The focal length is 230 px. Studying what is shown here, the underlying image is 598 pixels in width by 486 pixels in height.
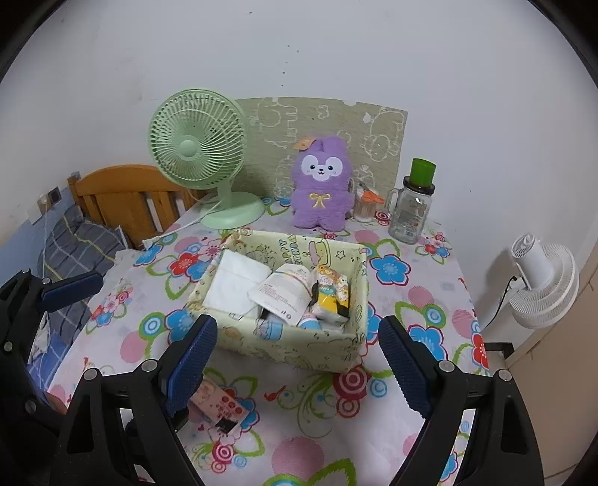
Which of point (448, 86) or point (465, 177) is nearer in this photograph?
point (448, 86)

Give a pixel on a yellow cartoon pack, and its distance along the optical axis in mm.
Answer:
[330,295], 278 mm

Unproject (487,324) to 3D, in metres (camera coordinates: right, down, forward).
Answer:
(0.650, 0.233, 0.560)

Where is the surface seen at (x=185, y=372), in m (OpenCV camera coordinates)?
(-0.044, 0.045, 0.074)

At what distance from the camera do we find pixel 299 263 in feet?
1.17

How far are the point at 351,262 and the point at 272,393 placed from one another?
8.45 inches

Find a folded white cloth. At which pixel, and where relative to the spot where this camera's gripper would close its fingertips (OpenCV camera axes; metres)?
[236, 284], offset (-0.076, -0.002, 0.145)

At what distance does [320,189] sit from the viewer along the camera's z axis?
0.48 metres

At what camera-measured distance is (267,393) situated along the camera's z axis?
250mm

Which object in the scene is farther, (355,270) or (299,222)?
(299,222)

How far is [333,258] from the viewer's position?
337 millimetres

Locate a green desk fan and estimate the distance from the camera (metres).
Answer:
(198, 150), 0.363 metres

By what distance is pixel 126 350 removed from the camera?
0.893ft

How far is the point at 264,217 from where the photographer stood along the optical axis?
1.858ft

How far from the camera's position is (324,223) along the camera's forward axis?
0.51m

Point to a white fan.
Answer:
(541,280)

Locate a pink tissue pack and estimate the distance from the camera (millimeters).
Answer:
(221, 406), 225 millimeters

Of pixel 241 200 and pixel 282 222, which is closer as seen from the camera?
pixel 282 222

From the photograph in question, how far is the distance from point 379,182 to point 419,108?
22.9 cm

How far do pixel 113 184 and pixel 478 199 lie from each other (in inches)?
51.44

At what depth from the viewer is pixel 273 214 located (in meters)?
0.58

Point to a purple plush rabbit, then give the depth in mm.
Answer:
[323,194], 483 mm

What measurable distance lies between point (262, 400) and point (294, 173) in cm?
46.3
